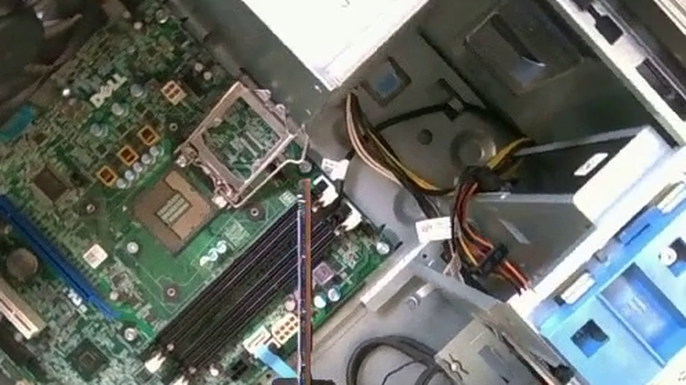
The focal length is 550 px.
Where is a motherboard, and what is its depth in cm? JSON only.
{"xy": [111, 250], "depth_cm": 35.5}
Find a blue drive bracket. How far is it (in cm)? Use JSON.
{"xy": [642, 311], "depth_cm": 20.4}
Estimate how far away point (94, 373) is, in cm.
36.0
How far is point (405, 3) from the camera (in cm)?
20.4
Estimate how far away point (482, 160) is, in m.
0.36
